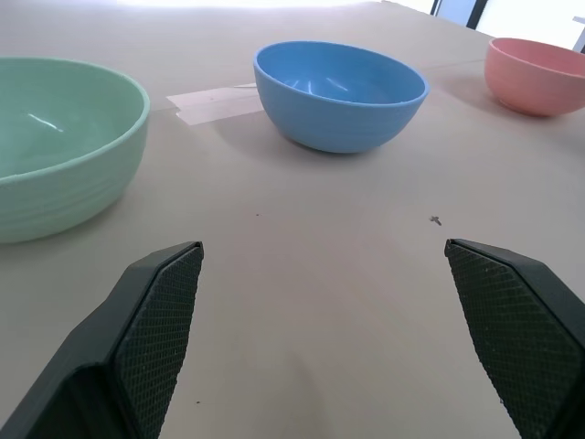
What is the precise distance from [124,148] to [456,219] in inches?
7.87

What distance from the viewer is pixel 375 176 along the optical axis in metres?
0.262

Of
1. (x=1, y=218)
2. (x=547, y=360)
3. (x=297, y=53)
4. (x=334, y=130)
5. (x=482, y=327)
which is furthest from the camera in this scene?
(x=297, y=53)

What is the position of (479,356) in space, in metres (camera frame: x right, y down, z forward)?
(0.044, 0.032, 0.085)

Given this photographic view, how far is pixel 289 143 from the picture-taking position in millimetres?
285

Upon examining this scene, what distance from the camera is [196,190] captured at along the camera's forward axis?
0.226 metres

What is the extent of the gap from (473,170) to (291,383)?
232 millimetres

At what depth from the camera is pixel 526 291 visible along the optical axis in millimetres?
69

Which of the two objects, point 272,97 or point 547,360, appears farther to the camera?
point 272,97

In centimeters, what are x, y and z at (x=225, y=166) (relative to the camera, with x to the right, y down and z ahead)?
(-4.7, -3.8, 25.1)

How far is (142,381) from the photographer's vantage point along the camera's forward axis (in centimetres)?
6.3

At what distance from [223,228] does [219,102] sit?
17.0 centimetres

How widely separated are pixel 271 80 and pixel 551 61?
400mm

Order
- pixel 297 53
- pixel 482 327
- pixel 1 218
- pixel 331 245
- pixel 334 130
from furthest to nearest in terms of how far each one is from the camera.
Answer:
pixel 297 53, pixel 334 130, pixel 331 245, pixel 1 218, pixel 482 327

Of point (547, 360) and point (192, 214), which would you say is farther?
point (192, 214)

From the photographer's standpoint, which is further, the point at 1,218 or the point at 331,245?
the point at 331,245

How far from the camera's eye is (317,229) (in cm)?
21.3

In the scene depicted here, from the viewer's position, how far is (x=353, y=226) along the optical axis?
218mm

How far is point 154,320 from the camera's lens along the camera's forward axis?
6.9cm

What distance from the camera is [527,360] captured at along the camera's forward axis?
68 millimetres

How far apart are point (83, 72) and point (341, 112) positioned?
172 millimetres

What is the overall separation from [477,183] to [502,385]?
22.7 centimetres

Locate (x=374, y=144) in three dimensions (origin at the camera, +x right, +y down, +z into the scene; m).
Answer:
(0.061, -0.057, 0.270)
